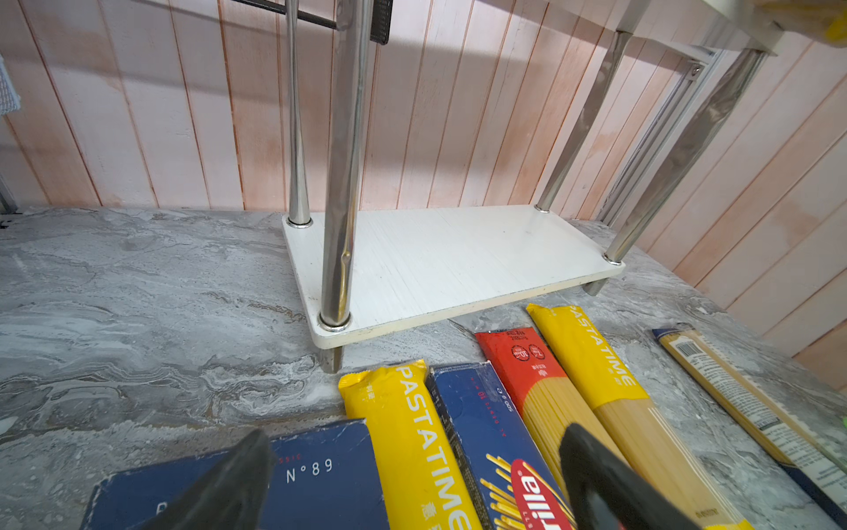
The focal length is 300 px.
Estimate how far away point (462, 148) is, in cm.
59.5
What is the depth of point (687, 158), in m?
0.378
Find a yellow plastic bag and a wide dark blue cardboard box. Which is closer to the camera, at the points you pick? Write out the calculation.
Yellow plastic bag: pixel (386, 396), depth: about 26.3 cm
Wide dark blue cardboard box: pixel (510, 481), depth: about 22.3 cm
Compare the depths: 22.3 < 26.3
Closer: wide dark blue cardboard box
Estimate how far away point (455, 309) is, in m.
0.321
